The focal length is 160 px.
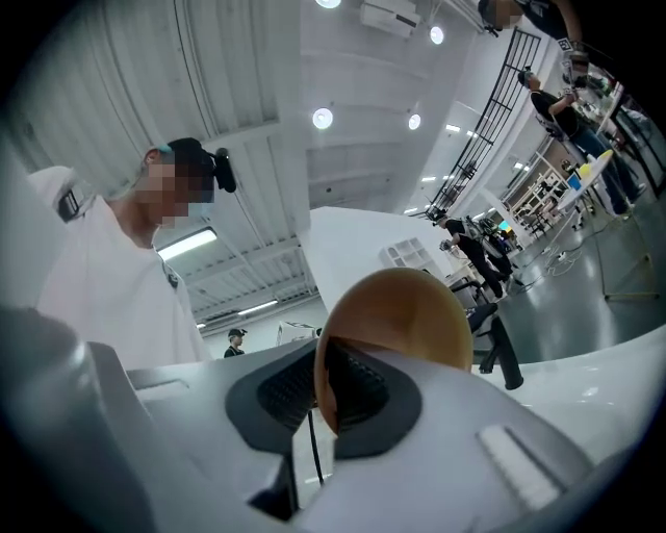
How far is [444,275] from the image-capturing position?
303.4 centimetres

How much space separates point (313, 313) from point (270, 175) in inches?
159.20

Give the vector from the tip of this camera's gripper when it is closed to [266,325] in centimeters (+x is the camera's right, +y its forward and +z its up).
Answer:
(-194.6, 434.4, -189.4)

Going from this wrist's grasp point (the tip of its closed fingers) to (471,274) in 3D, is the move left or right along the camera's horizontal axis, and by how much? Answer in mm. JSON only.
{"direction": "right", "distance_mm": 3233}

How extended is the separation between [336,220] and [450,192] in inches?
194.80

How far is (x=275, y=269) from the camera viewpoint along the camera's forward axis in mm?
3532

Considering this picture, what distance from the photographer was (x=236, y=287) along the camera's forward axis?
3.495 m

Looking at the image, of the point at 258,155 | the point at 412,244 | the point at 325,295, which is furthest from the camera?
the point at 412,244

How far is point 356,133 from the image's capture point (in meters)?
4.191

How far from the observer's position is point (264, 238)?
263.1cm

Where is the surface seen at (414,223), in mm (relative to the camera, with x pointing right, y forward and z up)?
(2267, 3865, 1045)

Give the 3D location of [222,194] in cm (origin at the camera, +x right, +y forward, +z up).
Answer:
(-137.4, 167.3, 86.4)

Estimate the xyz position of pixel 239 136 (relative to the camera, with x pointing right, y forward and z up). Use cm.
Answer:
(-83.9, 110.4, 116.2)

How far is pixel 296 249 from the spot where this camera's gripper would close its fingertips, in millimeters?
2920

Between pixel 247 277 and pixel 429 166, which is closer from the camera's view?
pixel 247 277

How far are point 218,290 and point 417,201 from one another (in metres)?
9.356

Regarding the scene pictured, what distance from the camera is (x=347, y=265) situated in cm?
302.7

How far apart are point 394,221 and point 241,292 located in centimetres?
438.3

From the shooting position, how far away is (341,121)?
3707 mm

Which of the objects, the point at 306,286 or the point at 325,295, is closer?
the point at 325,295

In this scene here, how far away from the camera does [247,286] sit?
363.5 cm

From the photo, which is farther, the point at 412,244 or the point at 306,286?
the point at 306,286

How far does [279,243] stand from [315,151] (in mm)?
3386

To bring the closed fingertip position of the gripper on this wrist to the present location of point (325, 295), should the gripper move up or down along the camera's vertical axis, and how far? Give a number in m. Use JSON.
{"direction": "down", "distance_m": 0.394}

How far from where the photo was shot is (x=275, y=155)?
158.2cm

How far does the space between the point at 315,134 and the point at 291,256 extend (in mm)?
3604

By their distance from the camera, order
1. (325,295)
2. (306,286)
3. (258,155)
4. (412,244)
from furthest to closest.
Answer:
(306,286)
(412,244)
(325,295)
(258,155)
